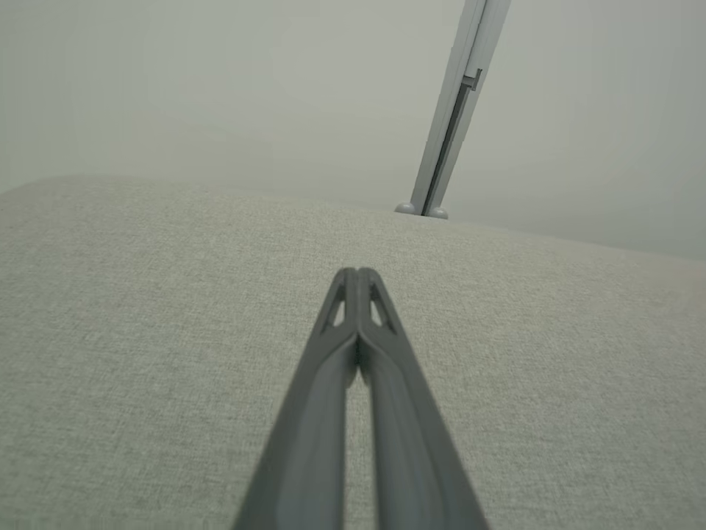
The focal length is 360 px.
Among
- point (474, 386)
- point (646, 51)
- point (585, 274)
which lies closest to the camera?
point (474, 386)

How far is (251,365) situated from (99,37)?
70.7 centimetres

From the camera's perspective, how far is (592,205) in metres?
0.725

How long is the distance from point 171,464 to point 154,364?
6.0 centimetres

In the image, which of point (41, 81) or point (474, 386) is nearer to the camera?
point (474, 386)

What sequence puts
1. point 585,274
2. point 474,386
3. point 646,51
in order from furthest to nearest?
point 646,51 → point 585,274 → point 474,386

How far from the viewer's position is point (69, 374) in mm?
197

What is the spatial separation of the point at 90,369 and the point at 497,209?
73.3 cm

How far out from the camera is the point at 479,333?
261 mm

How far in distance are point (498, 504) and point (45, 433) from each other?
8.55 inches

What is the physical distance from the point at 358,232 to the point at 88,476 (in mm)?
275

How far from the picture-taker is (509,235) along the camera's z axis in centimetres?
41.6

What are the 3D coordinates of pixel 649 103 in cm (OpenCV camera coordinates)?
(53.5, -29.2, 60.2)

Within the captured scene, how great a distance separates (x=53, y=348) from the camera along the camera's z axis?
0.684 feet

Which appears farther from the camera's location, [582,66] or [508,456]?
[582,66]

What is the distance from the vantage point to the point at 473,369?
23.3cm

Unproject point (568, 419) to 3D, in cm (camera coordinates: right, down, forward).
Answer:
(12.9, 9.3, 21.1)

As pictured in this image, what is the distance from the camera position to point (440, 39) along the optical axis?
57.4cm

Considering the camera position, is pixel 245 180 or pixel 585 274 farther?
pixel 245 180

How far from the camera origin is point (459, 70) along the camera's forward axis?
599mm

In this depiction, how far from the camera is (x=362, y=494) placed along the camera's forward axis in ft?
0.548

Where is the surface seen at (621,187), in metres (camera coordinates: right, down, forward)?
(0.549, -0.159, 0.697)

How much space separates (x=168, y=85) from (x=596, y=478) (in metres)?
0.788
